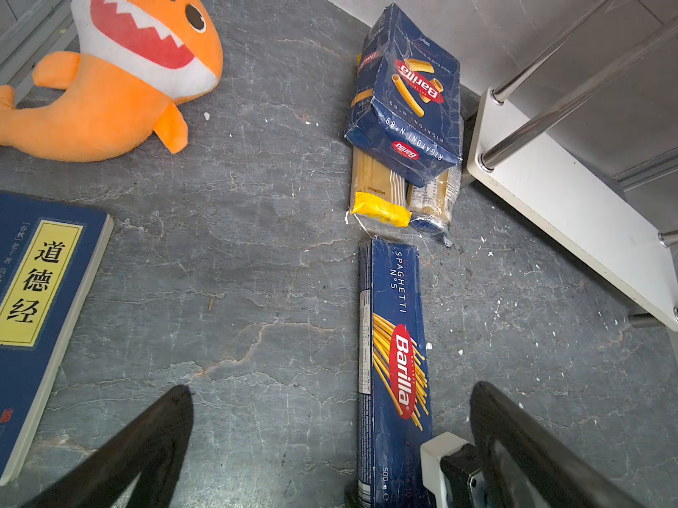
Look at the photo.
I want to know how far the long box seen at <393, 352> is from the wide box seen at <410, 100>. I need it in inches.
11

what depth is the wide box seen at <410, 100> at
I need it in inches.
14

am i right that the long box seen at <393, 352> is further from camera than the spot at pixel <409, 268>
no

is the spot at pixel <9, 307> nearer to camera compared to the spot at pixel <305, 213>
yes

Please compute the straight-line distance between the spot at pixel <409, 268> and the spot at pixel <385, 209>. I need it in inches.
3

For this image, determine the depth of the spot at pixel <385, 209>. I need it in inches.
14

